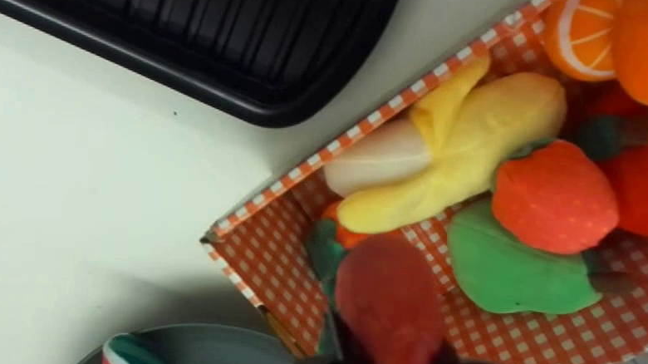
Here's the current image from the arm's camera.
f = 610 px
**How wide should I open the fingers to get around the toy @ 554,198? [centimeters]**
5.6

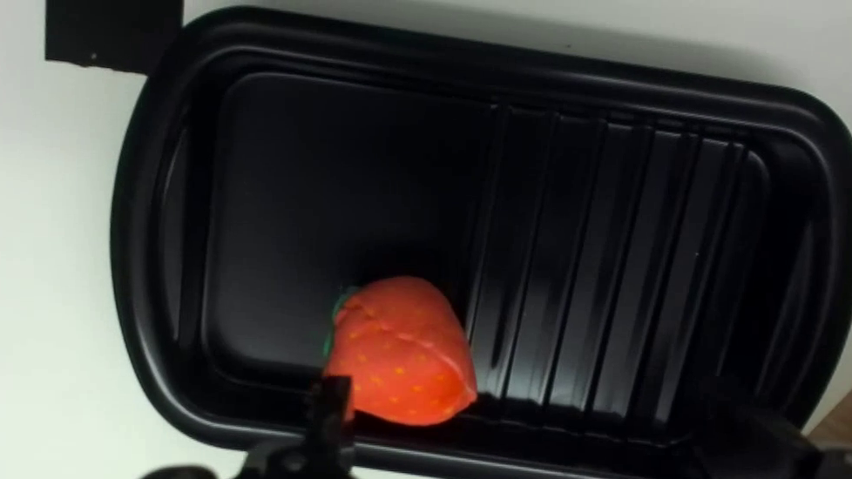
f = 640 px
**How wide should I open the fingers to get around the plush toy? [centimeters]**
4.8

